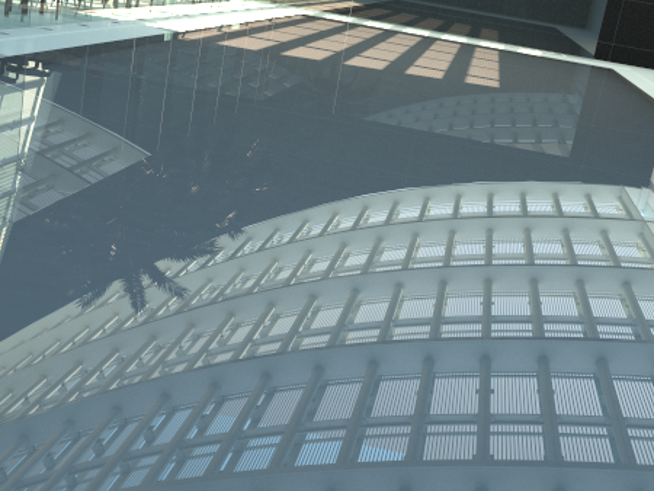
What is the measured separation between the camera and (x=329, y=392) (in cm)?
498

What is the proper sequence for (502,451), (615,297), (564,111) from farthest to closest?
1. (564,111)
2. (615,297)
3. (502,451)

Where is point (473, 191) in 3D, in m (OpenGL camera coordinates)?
(1.20, 0.43, -10.69)

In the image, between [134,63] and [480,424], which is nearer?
[480,424]

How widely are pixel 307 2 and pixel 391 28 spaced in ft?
9.31

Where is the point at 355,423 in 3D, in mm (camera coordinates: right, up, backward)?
(107, -661, -4690)

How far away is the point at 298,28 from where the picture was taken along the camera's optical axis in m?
29.5

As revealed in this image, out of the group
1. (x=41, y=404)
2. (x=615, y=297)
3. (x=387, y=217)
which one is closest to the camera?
(x=41, y=404)

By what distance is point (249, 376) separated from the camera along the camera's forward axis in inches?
197

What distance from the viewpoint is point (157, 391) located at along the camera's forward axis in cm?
465

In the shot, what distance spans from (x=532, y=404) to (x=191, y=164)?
4851 mm

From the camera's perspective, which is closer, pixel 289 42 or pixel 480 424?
pixel 480 424

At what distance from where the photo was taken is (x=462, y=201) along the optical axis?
1010 centimetres

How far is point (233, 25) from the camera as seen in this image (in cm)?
2656

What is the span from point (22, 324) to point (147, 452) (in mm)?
1319

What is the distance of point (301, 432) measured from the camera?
4.50 m

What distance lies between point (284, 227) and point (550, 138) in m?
8.34

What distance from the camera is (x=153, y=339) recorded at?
527cm

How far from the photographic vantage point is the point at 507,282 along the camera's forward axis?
296 inches

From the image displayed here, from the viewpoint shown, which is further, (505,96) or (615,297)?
(505,96)

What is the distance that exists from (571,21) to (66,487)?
35.4 meters

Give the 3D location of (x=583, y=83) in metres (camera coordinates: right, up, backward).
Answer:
(5.29, 3.26, -27.40)

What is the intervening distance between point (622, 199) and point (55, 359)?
25.7 feet
